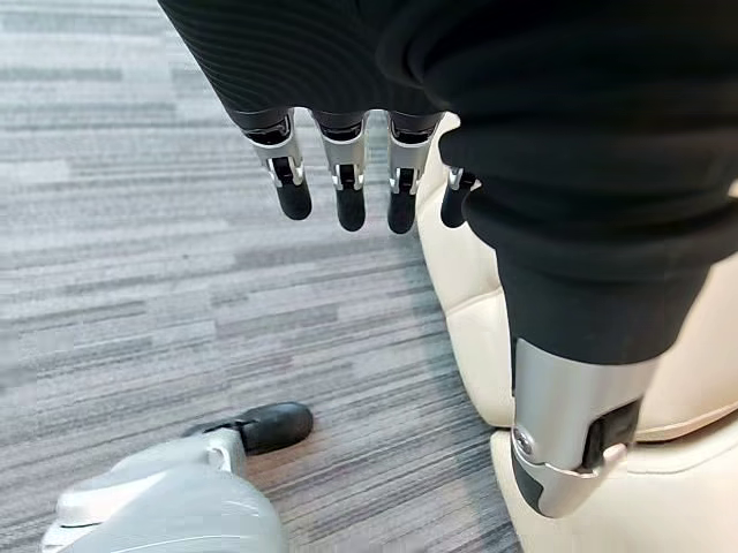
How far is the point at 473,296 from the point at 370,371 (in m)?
0.220

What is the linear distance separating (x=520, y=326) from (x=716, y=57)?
0.046 metres

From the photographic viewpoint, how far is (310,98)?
0.274 feet

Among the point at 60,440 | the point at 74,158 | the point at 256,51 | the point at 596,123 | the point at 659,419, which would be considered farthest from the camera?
the point at 74,158

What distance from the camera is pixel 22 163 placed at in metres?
0.560

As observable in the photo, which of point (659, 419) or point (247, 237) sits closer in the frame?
point (659, 419)

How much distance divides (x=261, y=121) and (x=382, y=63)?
6.0 centimetres

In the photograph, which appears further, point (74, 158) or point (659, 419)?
point (74, 158)

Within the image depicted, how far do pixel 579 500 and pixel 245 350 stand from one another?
1.814ft

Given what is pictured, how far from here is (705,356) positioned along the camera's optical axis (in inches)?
13.81

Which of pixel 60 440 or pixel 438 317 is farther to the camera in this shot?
pixel 438 317

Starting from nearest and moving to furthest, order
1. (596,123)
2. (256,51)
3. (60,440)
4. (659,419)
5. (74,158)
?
1. (596,123)
2. (256,51)
3. (659,419)
4. (60,440)
5. (74,158)

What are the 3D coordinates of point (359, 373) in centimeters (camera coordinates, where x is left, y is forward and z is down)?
(3.5, 61.8, 13.4)

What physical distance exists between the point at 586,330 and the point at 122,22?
952mm

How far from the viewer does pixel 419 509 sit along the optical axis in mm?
586

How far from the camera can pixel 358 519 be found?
558 mm

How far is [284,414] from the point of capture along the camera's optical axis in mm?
536

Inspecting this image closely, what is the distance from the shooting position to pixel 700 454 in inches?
13.44

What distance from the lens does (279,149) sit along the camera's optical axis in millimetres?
139

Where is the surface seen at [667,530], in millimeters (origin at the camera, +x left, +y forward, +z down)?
(-267, 336, 219)

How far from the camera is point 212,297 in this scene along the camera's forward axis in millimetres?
586

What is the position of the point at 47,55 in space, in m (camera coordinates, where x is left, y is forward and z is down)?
(0.574, 0.614, -0.415)

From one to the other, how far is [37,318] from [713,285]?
0.842 meters
